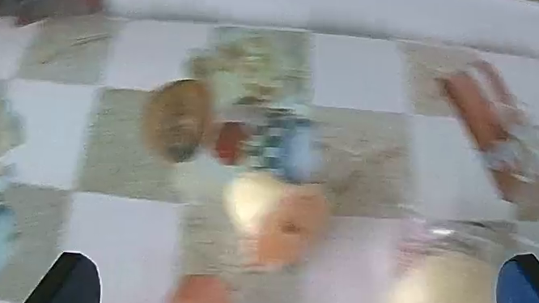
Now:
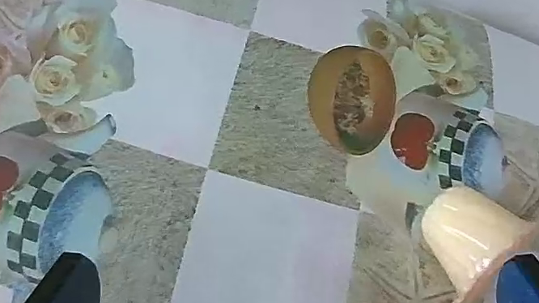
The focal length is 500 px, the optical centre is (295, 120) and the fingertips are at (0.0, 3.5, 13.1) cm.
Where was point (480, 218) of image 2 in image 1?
[284, 197]
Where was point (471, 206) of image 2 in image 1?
[276, 189]
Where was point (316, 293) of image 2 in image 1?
[153, 268]
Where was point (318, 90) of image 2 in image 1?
[150, 120]
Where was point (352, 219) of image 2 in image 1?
[179, 211]
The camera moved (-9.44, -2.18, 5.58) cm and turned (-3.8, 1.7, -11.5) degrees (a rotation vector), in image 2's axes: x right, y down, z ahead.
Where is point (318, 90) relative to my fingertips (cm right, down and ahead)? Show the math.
Same point in image 1: (150, 120)
Lens distortion: small
Without the rotation = (150, 120) rotated by (3.8, -1.7, 11.5) degrees = (140, 56)
Disparity in x = 140 - 318 = -178 px
Pixels from centre = 140 - 295 = -155 px
Depth = (focal length * move right - pixels from centre * move ahead) / disparity = (500 * (-9.44) - (-155) * 5.58) / (-178) = (-4720 - (-864.9)) / (-178) = -3855.1 / (-178) = 21.7 cm
Right of the camera = (x - centre x) * depth / focal length = (318 - 295) * 21.7 / 500 = 1.0 cm
Down from the camera = (y - centre y) * depth / focal length = (90 - 120) * 21.7 / 500 = -1.3 cm
From the fingertips = (right, down, depth) - fingertips = (1.0, -1.3, 21.7) - (0.0, 3.5, 13.1) = (1.0, -4.8, 8.6) cm
Would the fingertips close on that exact spot? no
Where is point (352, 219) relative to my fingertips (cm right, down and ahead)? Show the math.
Same point in image 1: (179, 211)
Lens distortion: small
Without the rotation = (179, 211) rotated by (3.8, -1.7, 11.5) degrees = (152, 152)
Disparity in x = 152 - 352 = -200 px
Pixels from centre = 152 - 295 = -143 px
Depth = (focal length * move right - pixels from centre * move ahead) / disparity = (500 * (-9.44) - (-143) * 5.58) / (-200) = (-4720 - (-797.94)) / (-200) = -3922.06 / (-200) = 19.6 cm
Right of the camera = (x - centre x) * depth / focal length = (352 - 295) * 19.6 / 500 = 2.2 cm
Down from the camera = (y - centre y) * depth / focal length = (219 - 120) * 19.6 / 500 = 3.9 cm
From the fingertips = (right, down, depth) - fingertips = (2.2, 3.9, 19.6) - (0.0, 3.5, 13.1) = (2.2, 0.4, 6.5) cm
Would the fingertips close on that exact spot? no
